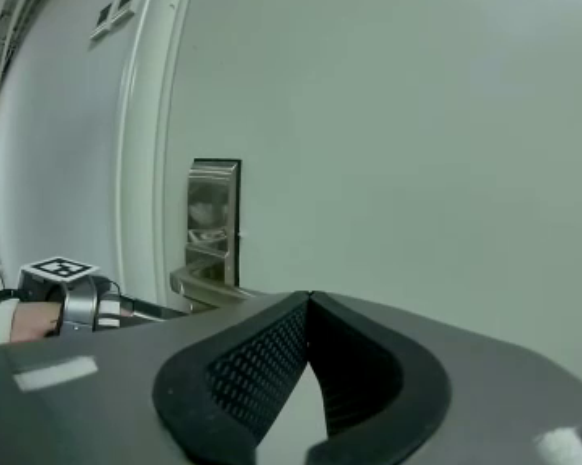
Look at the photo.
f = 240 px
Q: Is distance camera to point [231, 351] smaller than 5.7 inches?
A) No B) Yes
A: B)
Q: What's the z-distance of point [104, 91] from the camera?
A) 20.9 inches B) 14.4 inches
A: B)
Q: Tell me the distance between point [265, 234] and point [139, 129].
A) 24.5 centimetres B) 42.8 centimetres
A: A)
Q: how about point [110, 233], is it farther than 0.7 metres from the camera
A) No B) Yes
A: A)
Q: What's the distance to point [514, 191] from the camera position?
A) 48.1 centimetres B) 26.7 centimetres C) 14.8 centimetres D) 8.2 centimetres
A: C)
